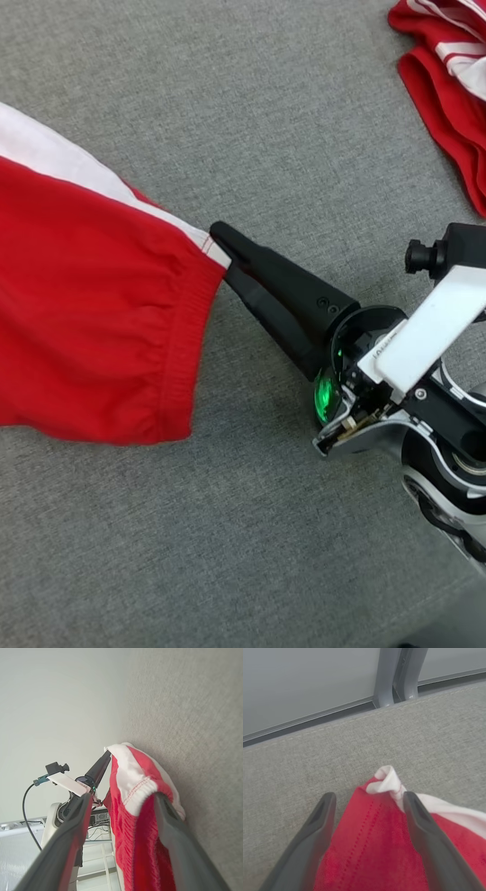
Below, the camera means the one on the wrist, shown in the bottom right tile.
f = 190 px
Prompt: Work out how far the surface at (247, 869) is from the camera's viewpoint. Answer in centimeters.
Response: Around 11.1 cm.

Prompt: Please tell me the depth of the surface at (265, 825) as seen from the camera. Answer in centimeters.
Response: Estimated at 12.2 cm.

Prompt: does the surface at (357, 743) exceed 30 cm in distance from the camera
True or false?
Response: false

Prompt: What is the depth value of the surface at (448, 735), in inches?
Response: Roughly 6.0 in from the viewpoint.

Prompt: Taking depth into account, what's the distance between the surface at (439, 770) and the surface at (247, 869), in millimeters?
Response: I get 142 mm.

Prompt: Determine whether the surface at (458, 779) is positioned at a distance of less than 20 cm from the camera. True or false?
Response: true

